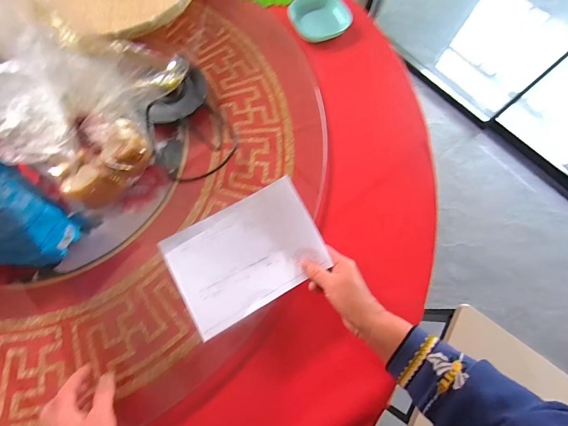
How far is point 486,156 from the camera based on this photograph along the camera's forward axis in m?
1.585

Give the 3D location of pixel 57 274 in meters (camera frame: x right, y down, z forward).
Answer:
(-0.374, 0.102, 0.484)

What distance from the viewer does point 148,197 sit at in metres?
0.548

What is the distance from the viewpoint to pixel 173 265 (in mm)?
407

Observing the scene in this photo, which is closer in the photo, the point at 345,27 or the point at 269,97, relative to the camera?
the point at 269,97

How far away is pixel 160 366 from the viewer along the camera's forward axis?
441mm

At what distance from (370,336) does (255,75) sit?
1.788 feet

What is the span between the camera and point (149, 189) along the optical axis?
0.545m

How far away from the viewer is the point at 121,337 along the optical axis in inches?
17.86

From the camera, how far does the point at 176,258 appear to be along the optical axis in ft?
1.344

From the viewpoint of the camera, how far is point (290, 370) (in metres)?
0.476

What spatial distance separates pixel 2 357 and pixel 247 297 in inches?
14.88

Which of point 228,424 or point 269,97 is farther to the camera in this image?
point 269,97

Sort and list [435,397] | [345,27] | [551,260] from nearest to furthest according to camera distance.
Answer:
1. [435,397]
2. [345,27]
3. [551,260]

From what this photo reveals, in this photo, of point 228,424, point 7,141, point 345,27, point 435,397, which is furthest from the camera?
point 345,27

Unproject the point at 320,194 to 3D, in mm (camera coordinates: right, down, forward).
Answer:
(66, -34, 542)

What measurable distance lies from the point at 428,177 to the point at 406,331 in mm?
329

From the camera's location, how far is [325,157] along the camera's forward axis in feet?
1.870

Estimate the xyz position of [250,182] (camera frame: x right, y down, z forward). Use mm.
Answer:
(-63, -56, 553)

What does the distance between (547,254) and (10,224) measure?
199.5 cm

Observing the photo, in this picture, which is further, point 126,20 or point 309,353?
point 126,20

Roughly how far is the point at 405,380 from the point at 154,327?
35.6cm

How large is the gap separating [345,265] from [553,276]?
5.436 ft
